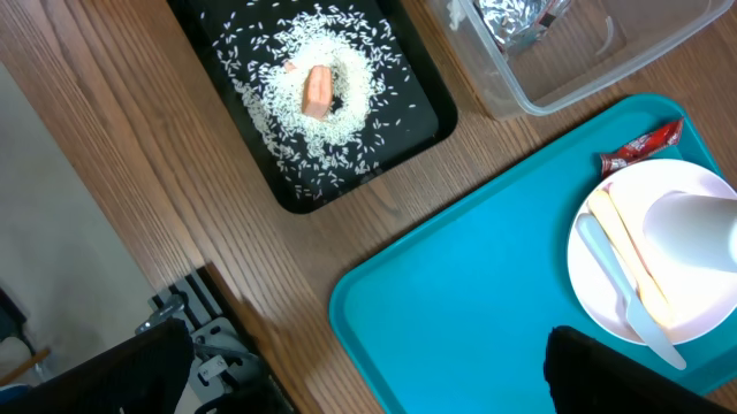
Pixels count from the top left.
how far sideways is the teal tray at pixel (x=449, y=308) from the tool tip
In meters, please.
0.083 meters to the right

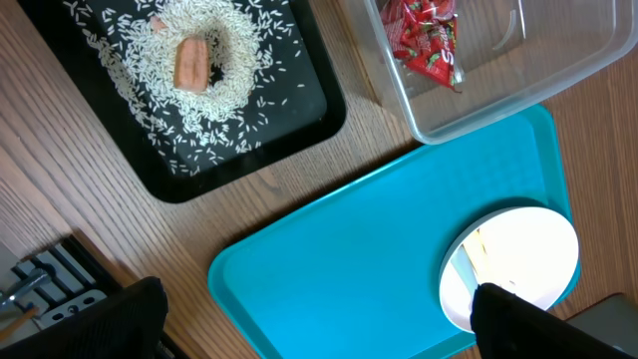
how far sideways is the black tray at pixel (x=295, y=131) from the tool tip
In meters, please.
0.024 meters to the left

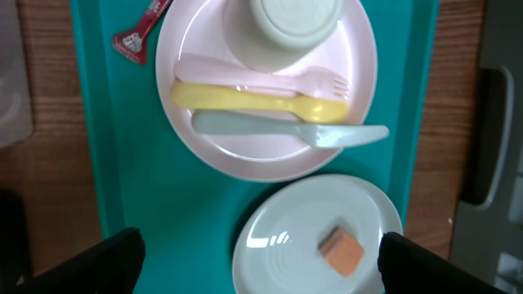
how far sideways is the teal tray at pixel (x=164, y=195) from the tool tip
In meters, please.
0.091 meters to the left

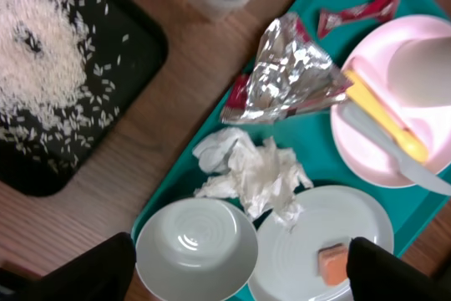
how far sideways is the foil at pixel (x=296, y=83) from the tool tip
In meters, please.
0.051 meters to the right

